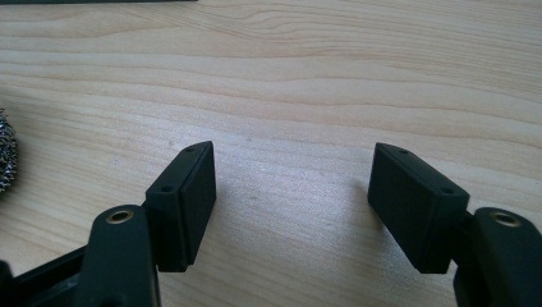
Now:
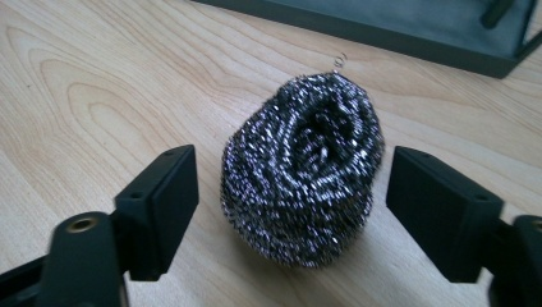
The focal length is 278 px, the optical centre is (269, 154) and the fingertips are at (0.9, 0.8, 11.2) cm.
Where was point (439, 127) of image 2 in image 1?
[137, 51]
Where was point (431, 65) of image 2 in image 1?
[135, 5]
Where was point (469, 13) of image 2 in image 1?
out of view
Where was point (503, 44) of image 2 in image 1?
out of view
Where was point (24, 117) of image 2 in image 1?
out of view
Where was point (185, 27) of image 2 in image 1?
out of view
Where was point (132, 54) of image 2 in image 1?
out of view
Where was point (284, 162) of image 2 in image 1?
out of view
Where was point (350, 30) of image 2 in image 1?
out of view
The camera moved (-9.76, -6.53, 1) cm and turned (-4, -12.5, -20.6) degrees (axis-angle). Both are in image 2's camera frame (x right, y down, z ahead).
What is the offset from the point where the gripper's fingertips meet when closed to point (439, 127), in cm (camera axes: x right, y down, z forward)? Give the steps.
Same point in image 1: (137, 51)
Lens distortion: small
With the camera's turn undone = (137, 51) rotated by (4, 12.5, 20.6) degrees = (247, 7)
Disparity in x = 247 - 439 = -192 px
Pixels from centre = 247 - 269 = -22 px
Depth = (focal length · move right - pixels from centre · move ahead) / disparity = (278 · (-9.76) - (-22) · 1) / (-192) = (-2713.28 - (-22)) / (-192) = -2691.28 / (-192) = 14.0 cm
Right of the camera = (x - centre x) · depth / focal length = (439 - 269) · 14.0 / 278 = 8.6 cm
Down from the camera = (y - centre y) · depth / focal length = (127 - 154) · 14.0 / 278 = -1.4 cm
Offset = (right, down, depth) - fingertips = (8.6, -1.4, 14.0) - (0.9, 0.8, 11.2) = (7.7, -2.2, 2.8) cm
Between the fingers? no
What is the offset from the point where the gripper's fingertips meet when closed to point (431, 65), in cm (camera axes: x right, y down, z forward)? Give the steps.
Same point in image 1: (135, 5)
Lens distortion: small
With the camera's turn undone = (135, 5) rotated by (4, 12.5, 20.6) degrees = (260, -38)
Disparity in x = 260 - 431 = -171 px
Pixels from centre = 260 - 269 = -9 px
Depth = (focal length · move right - pixels from centre · move ahead) / disparity = (278 · (-9.76) - (-9) · 1) / (-171) = (-2713.28 - (-9)) / (-171) = -2704.28 / (-171) = 15.8 cm
Right of the camera = (x - centre x) · depth / focal length = (431 - 269) · 15.8 / 278 = 9.2 cm
Down from the camera = (y - centre y) · depth / focal length = (65 - 154) · 15.8 / 278 = -5.1 cm
Offset = (right, down, depth) - fingertips = (9.2, -5.1, 15.8) - (0.9, 0.8, 11.2) = (8.3, -5.9, 4.6) cm
Between the fingers? no
